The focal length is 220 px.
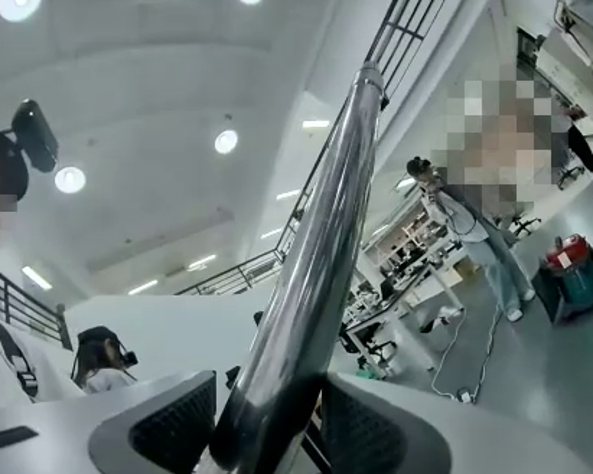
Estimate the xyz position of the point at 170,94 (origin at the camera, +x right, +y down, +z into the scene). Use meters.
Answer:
(-2.270, -2.821, 3.436)

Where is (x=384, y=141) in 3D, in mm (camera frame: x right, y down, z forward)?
(1474, -1592, 3497)

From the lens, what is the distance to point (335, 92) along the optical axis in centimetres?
393.8

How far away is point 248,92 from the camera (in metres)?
4.36

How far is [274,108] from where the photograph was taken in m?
4.89

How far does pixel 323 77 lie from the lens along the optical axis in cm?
395.4

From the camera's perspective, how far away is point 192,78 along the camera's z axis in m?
3.48

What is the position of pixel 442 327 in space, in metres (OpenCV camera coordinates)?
(1.606, 0.923, 2.050)

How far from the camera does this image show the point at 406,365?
2.28 m

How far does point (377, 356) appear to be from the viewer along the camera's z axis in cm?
309.0

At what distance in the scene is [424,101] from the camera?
282.7cm

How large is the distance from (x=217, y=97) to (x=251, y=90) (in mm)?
778

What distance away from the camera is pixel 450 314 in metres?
2.58
